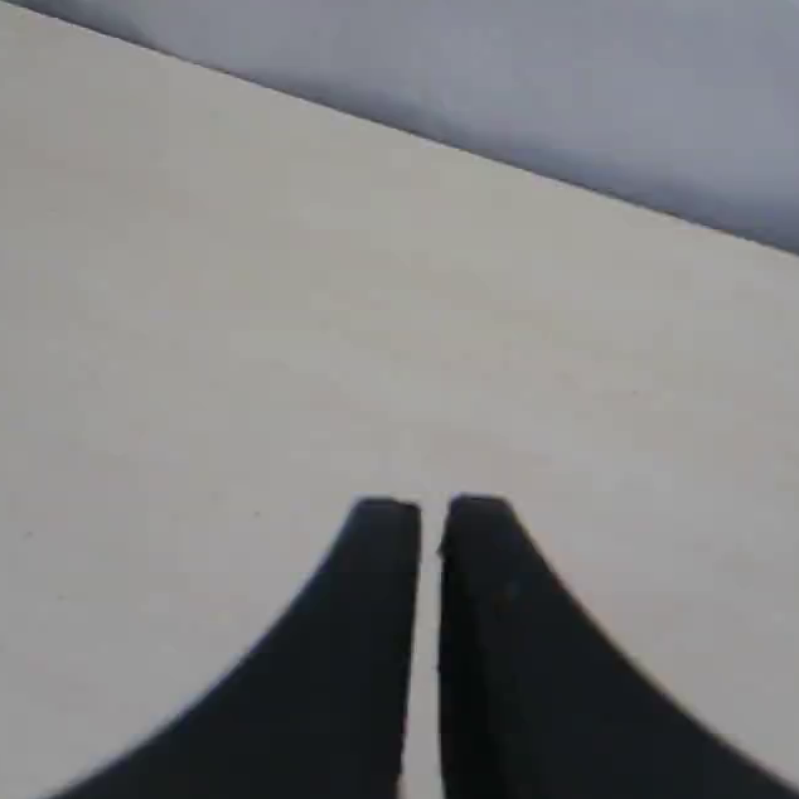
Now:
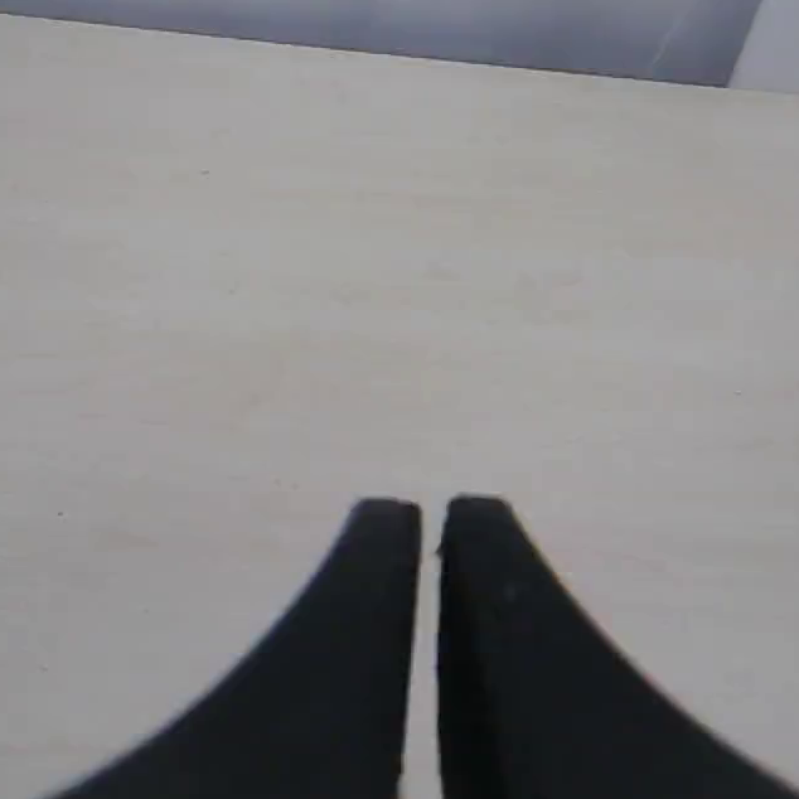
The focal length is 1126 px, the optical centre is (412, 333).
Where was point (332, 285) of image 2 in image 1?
[713, 565]
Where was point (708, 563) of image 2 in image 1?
out of view
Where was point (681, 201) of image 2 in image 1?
out of view
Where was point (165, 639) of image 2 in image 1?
out of view
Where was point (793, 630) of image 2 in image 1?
out of view
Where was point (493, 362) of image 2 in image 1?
out of view
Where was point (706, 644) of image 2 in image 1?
out of view
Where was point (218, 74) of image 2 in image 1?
[666, 275]
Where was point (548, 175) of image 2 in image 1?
out of view
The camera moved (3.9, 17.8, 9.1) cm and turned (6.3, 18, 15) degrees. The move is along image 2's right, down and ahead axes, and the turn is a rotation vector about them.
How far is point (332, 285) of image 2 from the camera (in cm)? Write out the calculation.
In image 1: (713, 565)
Lens distortion: small
With the camera's turn undone = (713, 565) rotated by (-6.3, -18, -15) degrees = (424, 645)
Parallax in y = 645 - 285 = 360 px
Pixels from centre = 645 - 333 = 312 px
Depth = (focal length * move down - pixels from centre * move ahead) / parallax = (1126 * 17.8 - 312 * 9.1) / 360 = (20042.8 - 2839.2) / 360 = 17203.6 / 360 = 47.8 cm
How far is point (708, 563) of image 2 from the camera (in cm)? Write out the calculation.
In image 1: out of view, so can't triangulate
Depth ≈ 37.2 cm
